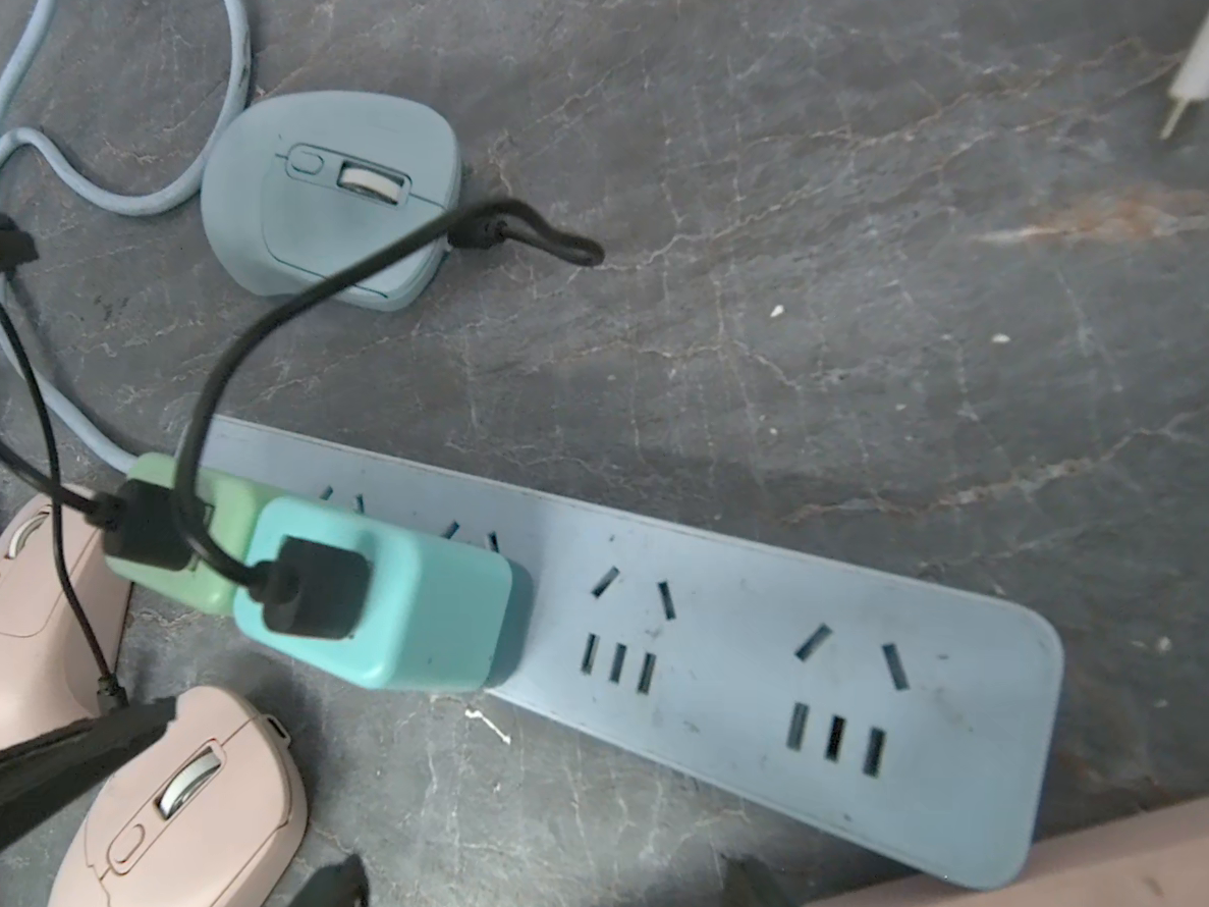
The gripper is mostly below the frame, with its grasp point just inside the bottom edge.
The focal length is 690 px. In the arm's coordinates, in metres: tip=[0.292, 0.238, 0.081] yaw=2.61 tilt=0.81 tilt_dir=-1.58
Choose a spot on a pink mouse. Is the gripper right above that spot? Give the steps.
Pink mouse: at (176, 849)
Going straight down, the gripper lands at: (688, 807)
Error right in the picture ≈ -0.131 m
Error up in the picture ≈ -0.017 m
Picture right, in the arm's axes = (cos(yaw), sin(yaw)) = (cos(2.61), sin(2.61)) = (-0.862, 0.507)
Picture up, in the arm's axes = (-sin(yaw), cos(yaw)) = (-0.507, -0.862)
Move = error right · picture right + error up · picture up = -0.131 · (-0.862, 0.507) + (-0.017) · (-0.507, -0.862) = (0.122, -0.052) m
New position = tip + move = (0.292, 0.238) + (0.122, -0.052) = (0.414, 0.186) m
Distance to move = √(0.122² + (-0.052)²) = 0.133 m
Lined up (within 0.02 m)? 0.133 ≥ 0.02, so no
